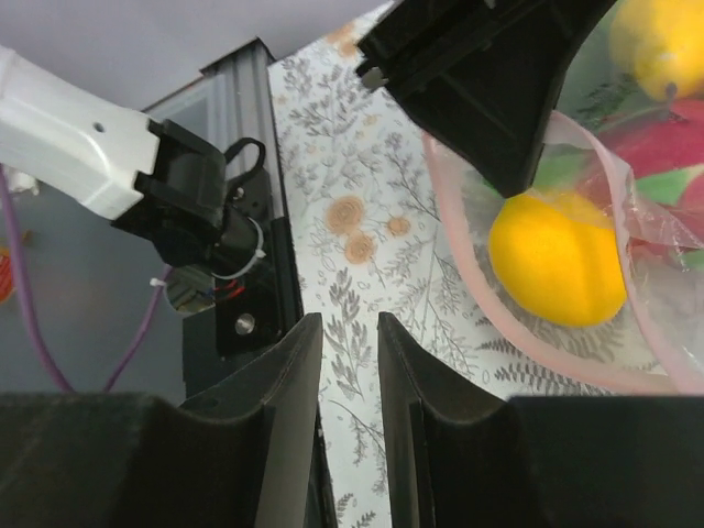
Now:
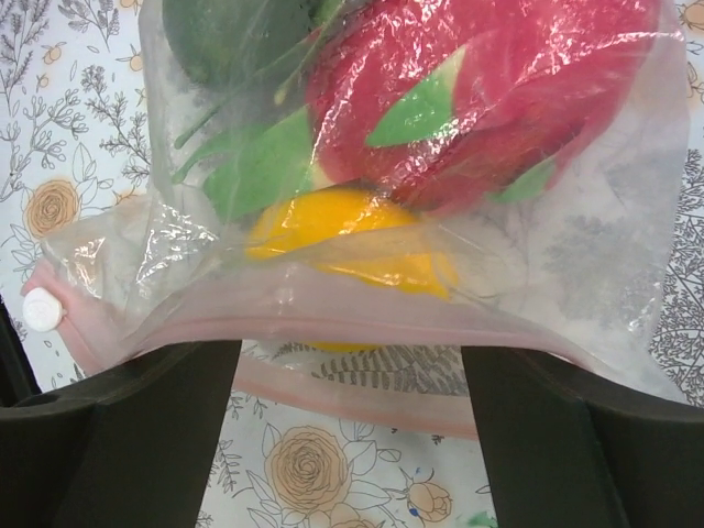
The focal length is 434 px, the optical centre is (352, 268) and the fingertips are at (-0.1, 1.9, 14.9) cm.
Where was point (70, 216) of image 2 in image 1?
[356, 221]
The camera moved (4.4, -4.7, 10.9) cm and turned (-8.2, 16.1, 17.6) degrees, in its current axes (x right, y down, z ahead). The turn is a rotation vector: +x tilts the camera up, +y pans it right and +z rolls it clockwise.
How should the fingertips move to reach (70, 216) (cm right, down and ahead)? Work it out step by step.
In image 1: (356, 221)
Lens distortion: small
Corrected for the turn = (356, 221) rotated by (8.2, -16.1, -17.6) degrees = (205, 174)
Disparity in x = 205 - 70 = 135 px
Pixels from centre = 205 - 352 = -147 px
Depth = (focal length · move right - pixels from centre · move ahead) / disparity = (434 · 4.4 - (-147) · 10.9) / 135 = (1909.6 - (-1602.3)) / 135 = 3511.9 / 135 = 26.0 cm
Right of the camera ≈ -17.1 cm
Down from the camera ≈ -3.2 cm
From the fingertips = (right, down, depth) - fingertips = (-17.1, -3.2, 26.0) - (-0.1, 1.9, 14.9) = (-17.0, -5.1, 11.1) cm
Is that point where the fingertips would close? no
